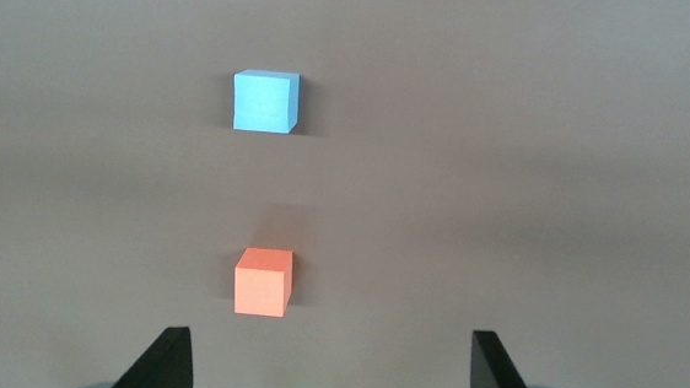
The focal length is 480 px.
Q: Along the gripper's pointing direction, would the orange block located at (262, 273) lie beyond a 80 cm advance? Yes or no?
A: No
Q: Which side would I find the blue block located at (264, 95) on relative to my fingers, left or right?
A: left
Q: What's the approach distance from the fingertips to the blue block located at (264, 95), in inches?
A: 14.2
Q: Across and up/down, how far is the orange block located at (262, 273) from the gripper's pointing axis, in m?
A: 0.113 to the left, 0.114 down
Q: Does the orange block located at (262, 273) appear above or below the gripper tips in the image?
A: Above
